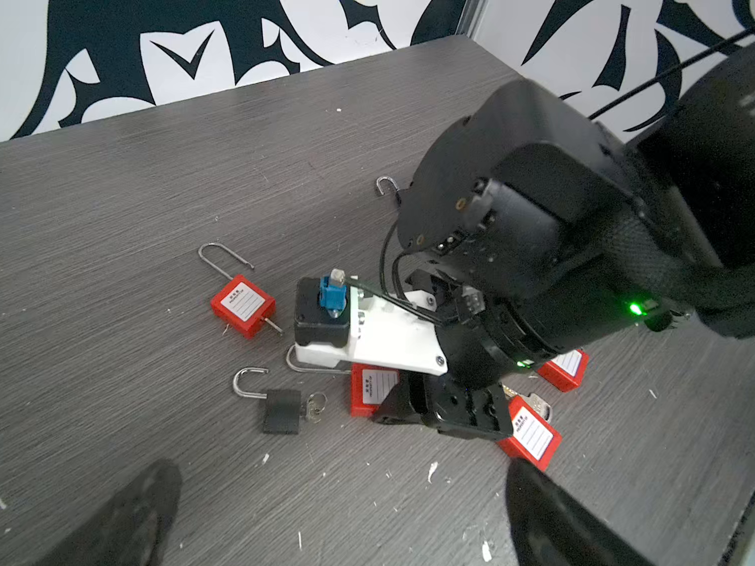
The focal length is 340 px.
How much farther forward along the gripper's pointing direction is the red padlock at (242,304) than the fingertips (centimetres)? Leave out the unit. 20.7
Say how far the tool tip is from the white label at (533,435). Use centimetres. Leave out the unit. 25.6
Please report the left/right offset of the red padlock at (242,304) from the gripper. Use centimetres. Leave out the unit. Positive means right. -8.3
